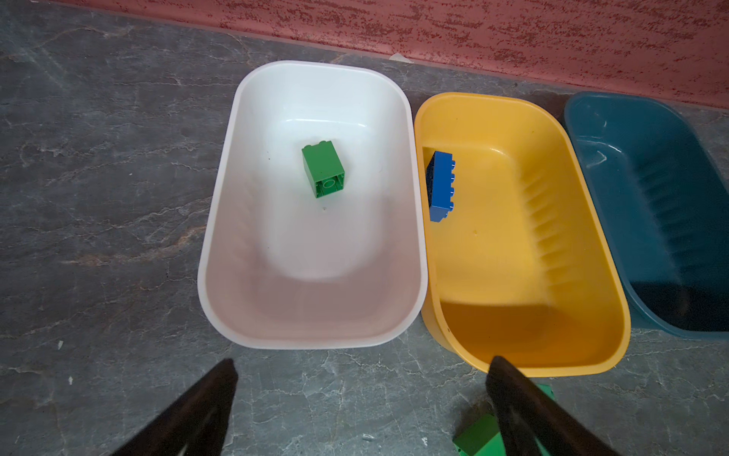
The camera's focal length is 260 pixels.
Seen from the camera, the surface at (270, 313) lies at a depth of 22.7 cm.
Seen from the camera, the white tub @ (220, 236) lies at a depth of 19.7 cm.
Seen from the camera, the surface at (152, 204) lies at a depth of 25.6 cm.
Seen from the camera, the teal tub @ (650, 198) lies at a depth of 31.6 cm.
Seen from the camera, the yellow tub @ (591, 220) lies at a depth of 23.1 cm.
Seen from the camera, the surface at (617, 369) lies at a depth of 25.3 cm.
